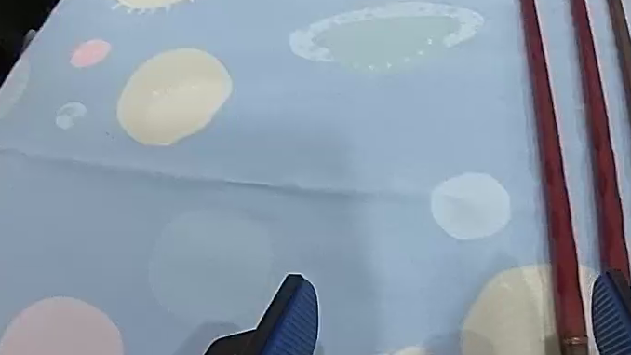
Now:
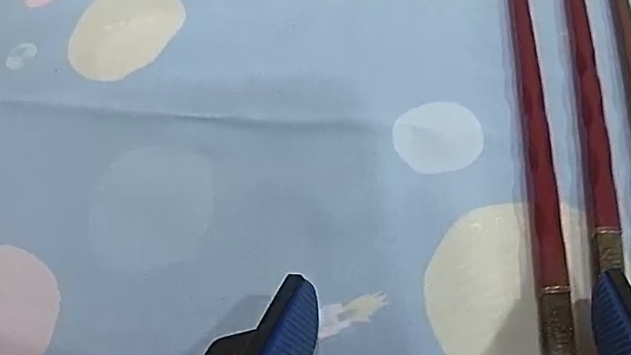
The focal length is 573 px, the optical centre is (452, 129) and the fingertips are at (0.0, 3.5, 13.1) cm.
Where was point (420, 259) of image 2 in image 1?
[456, 317]
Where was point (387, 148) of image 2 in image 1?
[426, 216]
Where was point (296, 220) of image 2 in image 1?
[342, 280]
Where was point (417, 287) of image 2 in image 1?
[454, 342]
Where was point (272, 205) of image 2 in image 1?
[321, 267]
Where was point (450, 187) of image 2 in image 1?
[482, 252]
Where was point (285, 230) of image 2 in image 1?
[332, 290]
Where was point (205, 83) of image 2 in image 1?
[250, 149]
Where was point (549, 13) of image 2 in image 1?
[567, 87]
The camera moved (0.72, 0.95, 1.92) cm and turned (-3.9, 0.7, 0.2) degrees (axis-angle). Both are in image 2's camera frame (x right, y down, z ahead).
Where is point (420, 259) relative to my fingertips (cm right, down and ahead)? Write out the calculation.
In image 1: (456, 317)
Lens distortion: small
With the camera's turn undone = (456, 317) rotated by (3.9, -0.7, -0.2) degrees = (450, 275)
Parallax in x = 450 − 420 = 30 px
Pixels from centre = 450 − 452 = -2 px
Depth = (focal length × move right − pixels from centre × move ahead) / parallax = (573 × 0.72 − (-2) × 1.92) / 30 = (412.56 − (-3.84)) / 30 = 416.4 / 30 = 13.9 cm
Right of the camera = (x − centre x) × depth / focal length = (420 − 452) × 13.9 / 573 = -0.8 cm
Down from the camera = (y − centre y) × depth / focal length = (259 − 129) × 13.9 / 573 = 3.2 cm
Offset = (right, down, depth) − fingertips = (-0.8, 3.2, 13.9) − (0.0, 3.5, 13.1) = (-0.8, -0.3, 0.8) cm
Would closing now pinch that exact spot? maybe
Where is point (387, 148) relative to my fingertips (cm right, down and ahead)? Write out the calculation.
In image 1: (426, 216)
Lens distortion: small
With the camera's turn undone = (426, 216) rotated by (3.9, -0.7, -0.2) degrees = (419, 177)
Parallax in x = 419 − 387 = 32 px
Pixels from centre = 419 − 452 = -33 px
Depth = (focal length × move right − pixels from centre × move ahead) / parallax = (573 × 0.72 − (-33) × 1.92) / 32 = (412.56 − (-63.36)) / 32 = 475.92 / 32 = 14.9 cm
Right of the camera = (x − centre x) × depth / focal length = (387 − 452) × 14.9 / 573 = -1.7 cm
Down from the camera = (y − centre y) × depth / focal length = (148 − 129) × 14.9 / 573 = 0.5 cm
Offset = (right, down, depth) − fingertips = (-1.7, 0.5, 14.9) − (0.0, 3.5, 13.1) = (-1.7, -3.0, 1.8) cm
Would closing now pinch that exact spot? no
